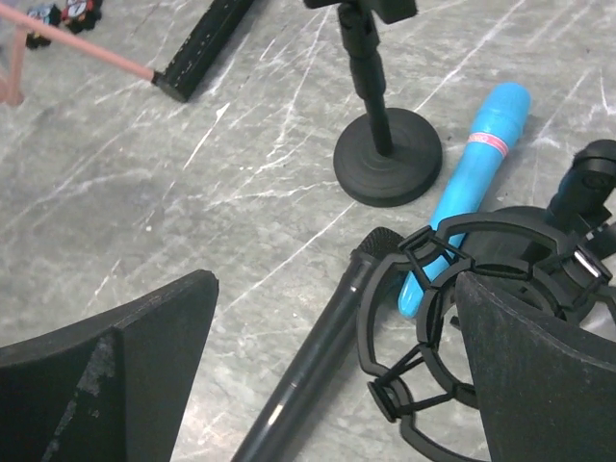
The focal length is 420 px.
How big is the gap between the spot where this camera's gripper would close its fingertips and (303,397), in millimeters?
214

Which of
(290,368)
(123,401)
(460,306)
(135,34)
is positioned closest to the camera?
(123,401)

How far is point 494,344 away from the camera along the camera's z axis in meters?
0.106

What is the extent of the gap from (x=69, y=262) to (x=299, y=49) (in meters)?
0.366

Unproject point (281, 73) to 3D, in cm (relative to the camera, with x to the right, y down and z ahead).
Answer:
(-3.1, -19.1, 51.1)

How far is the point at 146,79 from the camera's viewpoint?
1.770 feet

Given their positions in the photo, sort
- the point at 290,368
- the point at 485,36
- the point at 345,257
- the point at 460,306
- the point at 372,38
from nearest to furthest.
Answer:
the point at 460,306, the point at 372,38, the point at 290,368, the point at 345,257, the point at 485,36

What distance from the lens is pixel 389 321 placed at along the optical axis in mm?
361

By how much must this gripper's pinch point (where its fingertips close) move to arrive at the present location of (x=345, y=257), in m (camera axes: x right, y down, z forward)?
(0.027, 0.007, 0.248)

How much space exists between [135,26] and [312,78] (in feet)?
1.029

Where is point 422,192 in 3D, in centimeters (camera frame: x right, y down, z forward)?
(11.0, -3.7, 39.4)

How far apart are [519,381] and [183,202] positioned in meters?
0.435

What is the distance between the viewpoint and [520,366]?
0.089 metres

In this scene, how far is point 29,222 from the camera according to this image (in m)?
0.537

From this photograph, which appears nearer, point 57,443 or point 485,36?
point 57,443

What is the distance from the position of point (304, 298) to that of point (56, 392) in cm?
32.3

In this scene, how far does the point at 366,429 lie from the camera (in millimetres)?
335

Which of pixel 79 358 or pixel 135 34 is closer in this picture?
pixel 79 358

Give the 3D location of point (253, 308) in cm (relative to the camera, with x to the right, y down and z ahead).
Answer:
(-5.1, 7.4, 40.5)

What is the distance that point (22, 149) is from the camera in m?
0.593

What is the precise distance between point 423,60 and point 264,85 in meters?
0.191

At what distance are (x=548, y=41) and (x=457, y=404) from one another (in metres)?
0.380

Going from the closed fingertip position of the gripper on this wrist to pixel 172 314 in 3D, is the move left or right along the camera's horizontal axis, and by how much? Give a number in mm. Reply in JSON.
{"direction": "left", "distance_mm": 46}

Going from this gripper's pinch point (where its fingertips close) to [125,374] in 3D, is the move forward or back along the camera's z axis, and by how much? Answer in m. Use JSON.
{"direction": "back", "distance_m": 0.052}

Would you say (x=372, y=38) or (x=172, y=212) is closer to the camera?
(x=372, y=38)

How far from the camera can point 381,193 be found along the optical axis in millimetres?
394

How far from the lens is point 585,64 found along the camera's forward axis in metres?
0.397
